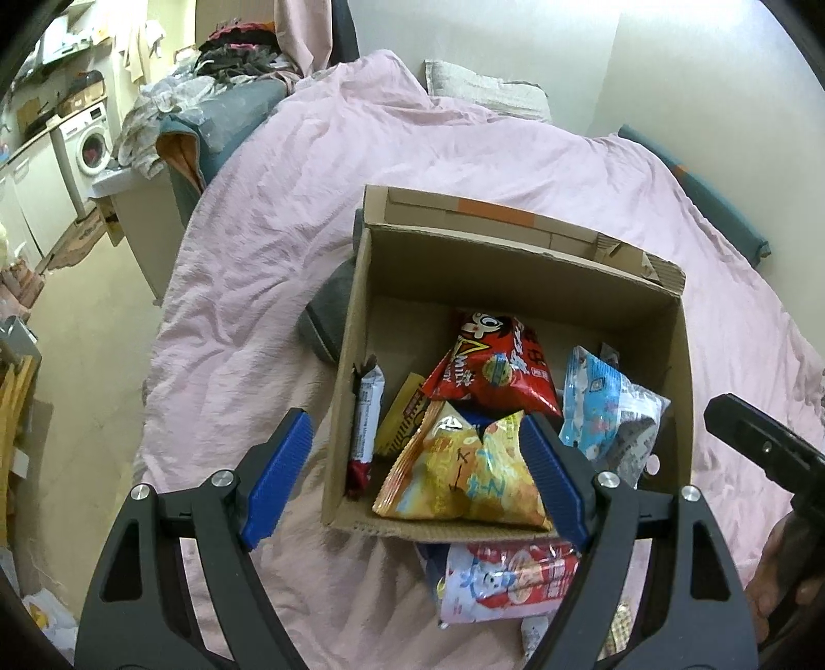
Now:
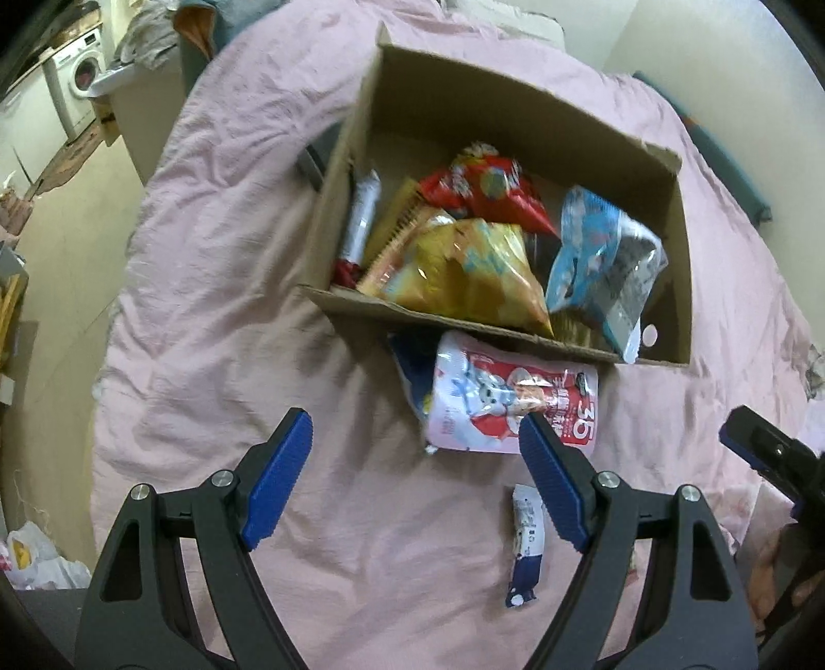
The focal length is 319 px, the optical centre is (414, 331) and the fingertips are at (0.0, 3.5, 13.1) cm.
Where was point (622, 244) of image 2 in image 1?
[621, 427]
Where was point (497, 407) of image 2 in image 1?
[499, 589]
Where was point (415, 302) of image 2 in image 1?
[425, 517]
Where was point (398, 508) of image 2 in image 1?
[419, 650]
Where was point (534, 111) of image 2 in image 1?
[534, 269]
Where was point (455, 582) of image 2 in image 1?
out of view
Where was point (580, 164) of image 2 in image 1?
[583, 306]
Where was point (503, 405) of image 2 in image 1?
[505, 587]
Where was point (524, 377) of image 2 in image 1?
[524, 559]
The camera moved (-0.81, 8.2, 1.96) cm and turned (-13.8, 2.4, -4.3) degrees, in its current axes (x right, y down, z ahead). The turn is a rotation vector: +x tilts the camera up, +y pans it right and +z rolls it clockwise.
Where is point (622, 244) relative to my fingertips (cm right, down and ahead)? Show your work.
Match in image 1: (621, 427)
Lens distortion: too large to triangulate
Estimated depth ~ 15.8 cm
Right of the camera ~ 12.6 cm
Down from the camera ~ -5.3 cm
Offset = (right, down, depth) - fingertips = (12.6, -5.3, 15.8) - (0.0, 3.5, 13.1) = (12.6, -8.8, 2.7) cm
Between the fingers? no
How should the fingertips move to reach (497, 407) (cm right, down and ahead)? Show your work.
Match in image 1: (499, 589)
Lens distortion: too large to triangulate
Estimated depth ~ 15.5 cm
Right of the camera ~ 4.2 cm
Down from the camera ~ 3.9 cm
Offset = (right, down, depth) - fingertips = (4.2, 3.9, 15.5) - (0.0, 3.5, 13.1) = (4.2, 0.4, 2.4) cm
Between the fingers? no
